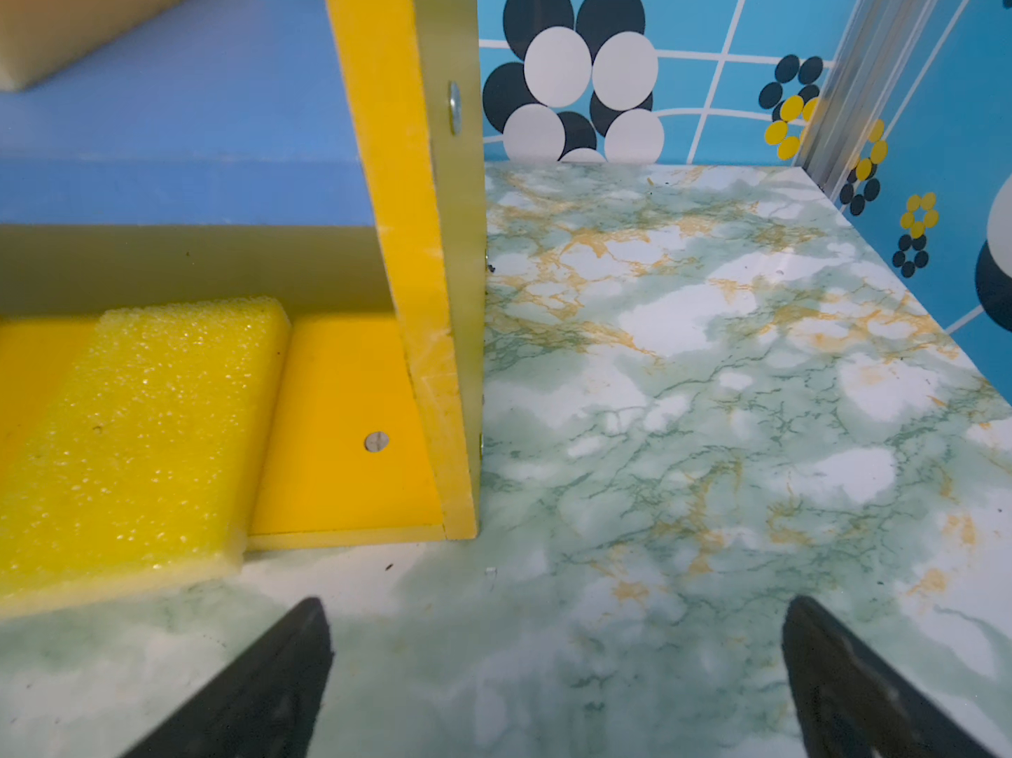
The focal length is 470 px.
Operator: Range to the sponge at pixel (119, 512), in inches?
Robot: 5.9 inches
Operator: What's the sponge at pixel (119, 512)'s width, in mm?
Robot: 79 millimetres
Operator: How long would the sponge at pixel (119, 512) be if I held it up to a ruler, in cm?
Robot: 11.3 centimetres
